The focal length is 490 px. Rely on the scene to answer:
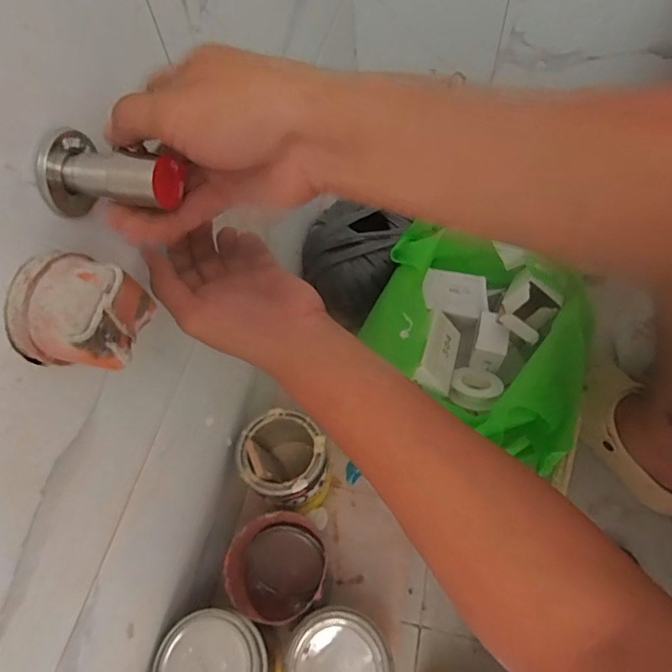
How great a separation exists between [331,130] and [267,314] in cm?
14.0

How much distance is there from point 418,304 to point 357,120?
38.7cm

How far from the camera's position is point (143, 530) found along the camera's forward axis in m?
0.438

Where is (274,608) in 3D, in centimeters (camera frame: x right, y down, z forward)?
(-7.5, 33.3, 60.0)

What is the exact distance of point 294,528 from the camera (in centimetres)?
57.3

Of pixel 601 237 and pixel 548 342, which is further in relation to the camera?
pixel 548 342

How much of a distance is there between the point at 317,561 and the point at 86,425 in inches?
13.66

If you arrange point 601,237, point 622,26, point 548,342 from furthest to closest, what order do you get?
point 622,26, point 548,342, point 601,237

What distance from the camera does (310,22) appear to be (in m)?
0.877

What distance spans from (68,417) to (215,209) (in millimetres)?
161

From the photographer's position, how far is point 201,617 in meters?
0.477

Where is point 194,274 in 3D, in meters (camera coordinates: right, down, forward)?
(-0.113, -0.049, 0.389)

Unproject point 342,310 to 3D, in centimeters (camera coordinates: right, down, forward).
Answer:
(1.1, -4.0, 76.4)

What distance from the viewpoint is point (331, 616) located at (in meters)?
0.489

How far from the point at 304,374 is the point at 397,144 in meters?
0.158

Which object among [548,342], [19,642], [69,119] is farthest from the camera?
[548,342]

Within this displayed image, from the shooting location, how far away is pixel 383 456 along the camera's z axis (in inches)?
11.81

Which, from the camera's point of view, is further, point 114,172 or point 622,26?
point 622,26

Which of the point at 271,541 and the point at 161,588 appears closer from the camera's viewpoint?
the point at 161,588

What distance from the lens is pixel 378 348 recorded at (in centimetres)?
58.1

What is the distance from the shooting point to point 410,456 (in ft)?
0.962

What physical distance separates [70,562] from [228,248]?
0.254 m

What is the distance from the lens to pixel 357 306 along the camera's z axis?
755mm
